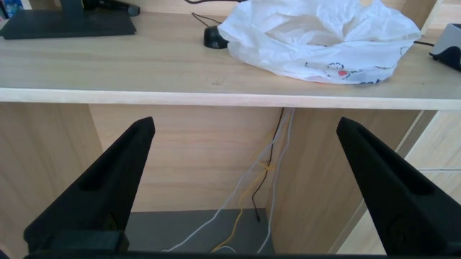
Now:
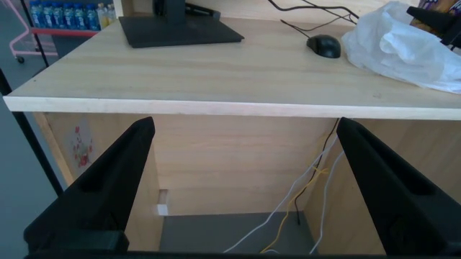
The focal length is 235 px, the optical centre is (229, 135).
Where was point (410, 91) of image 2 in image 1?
[262, 78]
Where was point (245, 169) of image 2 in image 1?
[196, 164]
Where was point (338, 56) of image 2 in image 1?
[224, 47]
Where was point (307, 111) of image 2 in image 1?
[132, 96]
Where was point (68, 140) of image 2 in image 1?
out of view
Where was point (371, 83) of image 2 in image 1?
[228, 71]
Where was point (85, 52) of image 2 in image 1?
out of view
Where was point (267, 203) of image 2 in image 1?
[225, 199]
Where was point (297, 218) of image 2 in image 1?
[256, 215]
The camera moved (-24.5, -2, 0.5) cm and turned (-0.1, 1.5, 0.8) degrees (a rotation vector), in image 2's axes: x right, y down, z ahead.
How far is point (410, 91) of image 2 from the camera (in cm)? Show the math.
Same point in image 1: (262, 78)
Lens distortion: small
With the camera's turn undone = (262, 78) rotated by (0.1, -1.5, -0.8) degrees = (255, 77)
Shift in x = 255 - 410 = -155 px
Pixels from centre = 255 - 229 = 26 px
Depth = (focal length * move right - pixels from centre * move ahead) / shift = (235 * (-24.5) - 26 * 0.5) / (-155) = (-5757.5 - 13) / (-155) = -5770.5 / (-155) = 37.2 cm
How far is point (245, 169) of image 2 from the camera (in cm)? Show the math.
Same point in image 1: (196, 164)
Lens distortion: small
With the camera's turn undone = (196, 164) rotated by (0.1, -1.5, -0.8) degrees = (190, 164)
Shift in x = 190 - 245 = -55 px
Pixels from centre = 190 - 229 = -39 px
Depth = (focal length * move right - pixels from centre * move ahead) / shift = (235 * (-24.5) - (-39) * 0.5) / (-55) = (-5757.5 - (-19.5)) / (-55) = -5738 / (-55) = 104.3 cm
